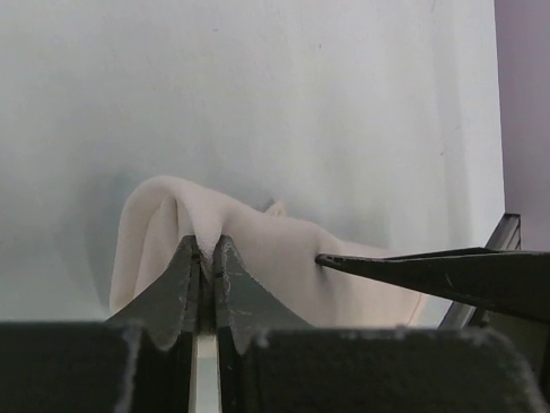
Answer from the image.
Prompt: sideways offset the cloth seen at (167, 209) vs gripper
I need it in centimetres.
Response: 1.4 centimetres left, approximately.

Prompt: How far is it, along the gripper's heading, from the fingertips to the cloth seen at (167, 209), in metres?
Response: Around 0.015 metres to go.

